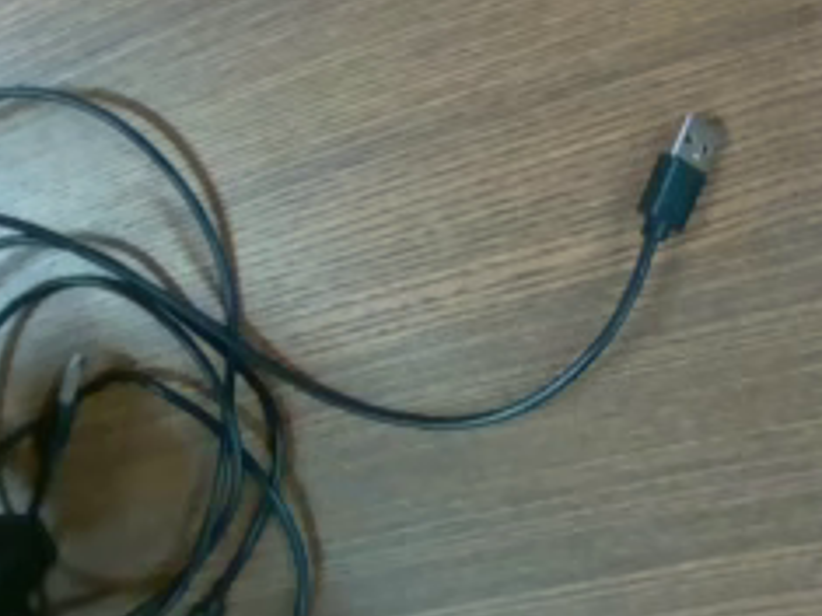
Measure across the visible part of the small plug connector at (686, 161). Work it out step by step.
Actual size ≈ 3.6 cm
Edges: (650, 237), (708, 117)
Size in the image = √((708 − 650)² + (237 − 117)²) = 133 px
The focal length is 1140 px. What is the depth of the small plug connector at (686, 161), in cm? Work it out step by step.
Distance from the camera = focal length × actual size / size in the image = 1140 × 3.6 / 133 = 30.9 cm
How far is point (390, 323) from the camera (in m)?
0.34
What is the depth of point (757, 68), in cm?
30.6
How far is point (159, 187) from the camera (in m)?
0.36
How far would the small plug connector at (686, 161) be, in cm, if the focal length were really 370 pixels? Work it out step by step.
Distance from the camera = focal length × actual size / size in the image = 370 × 3.6 / 133 = 10.0 cm
